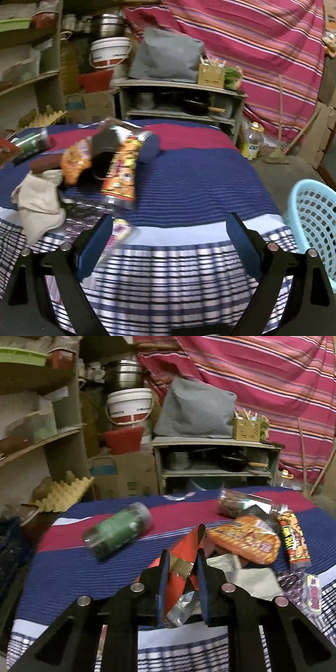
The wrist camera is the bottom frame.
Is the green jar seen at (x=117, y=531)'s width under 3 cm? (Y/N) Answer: N
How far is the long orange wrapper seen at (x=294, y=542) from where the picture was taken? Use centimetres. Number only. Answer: 24.0
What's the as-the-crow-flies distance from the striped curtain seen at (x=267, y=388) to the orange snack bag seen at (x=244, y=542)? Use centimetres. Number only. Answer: 138.5
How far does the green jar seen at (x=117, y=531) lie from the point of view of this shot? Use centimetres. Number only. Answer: 28.3
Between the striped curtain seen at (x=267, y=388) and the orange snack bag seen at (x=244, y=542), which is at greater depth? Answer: striped curtain
